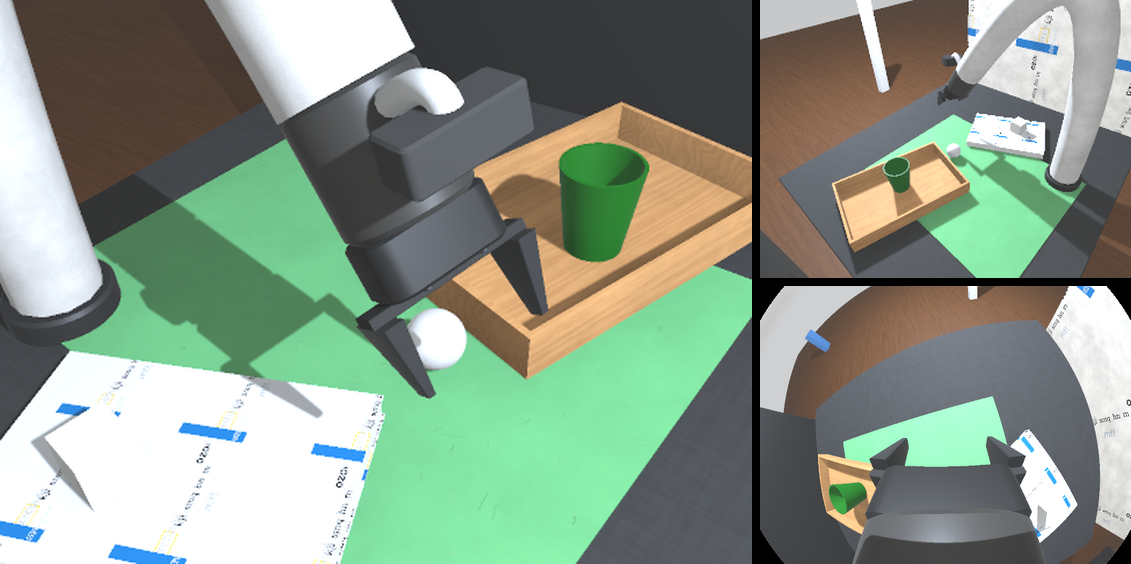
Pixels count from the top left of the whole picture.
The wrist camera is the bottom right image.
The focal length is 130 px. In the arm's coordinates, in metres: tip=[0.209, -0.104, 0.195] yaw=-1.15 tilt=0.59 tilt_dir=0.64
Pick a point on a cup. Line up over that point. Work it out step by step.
Cup: pixel (849, 494)
Going straight down, the gripper lands at: (957, 442)
Error right in the picture ≈ -0.208 m
Error up in the picture ≈ -0.110 m
Picture right, in the arm's axes = (cos(yaw), sin(yaw)) = (cos(-1.15), sin(-1.15)) = (0.408, -0.913)
Picture up, in the arm's axes = (-sin(yaw), cos(yaw)) = (0.913, 0.408)
Move = error right * picture right + error up * picture up = -0.208 * (0.408, -0.913) + (-0.110) * (0.913, 0.408) = (-0.185, 0.145) m
New position = tip + move = (0.209, -0.104) + (-0.185, 0.145) = (0.024, 0.041) m
Length of the move = sqrt((-0.185)^2 + 0.145^2) = 0.235 m
Lined up to begin with (within 0.02 m)? 0.235 >= 0.02, so no
